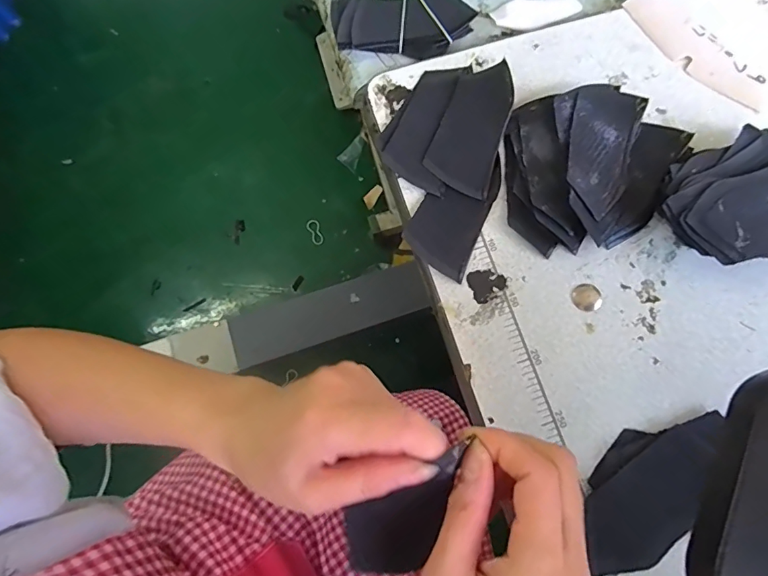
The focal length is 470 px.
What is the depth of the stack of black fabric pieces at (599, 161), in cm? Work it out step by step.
Edge pixels: (504, 137), (692, 137)
True size ≈ 16.5 cm
Size in pixels = 692 − 504 = 188 px
Depth = focal length × true size ÷ size in pixels = 470 × 16.5 ÷ 188 = 41.2 cm
